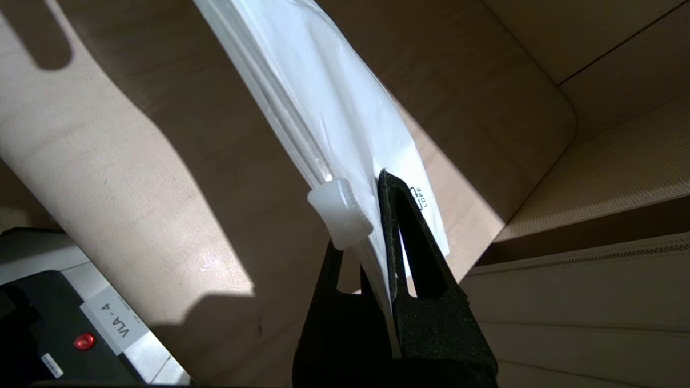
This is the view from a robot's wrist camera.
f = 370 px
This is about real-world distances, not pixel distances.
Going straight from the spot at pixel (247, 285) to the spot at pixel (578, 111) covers 31.1 centimeters.
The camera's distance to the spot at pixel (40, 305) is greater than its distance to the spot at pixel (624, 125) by 32.1 centimeters.
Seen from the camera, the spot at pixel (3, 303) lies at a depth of 58.2 centimeters.
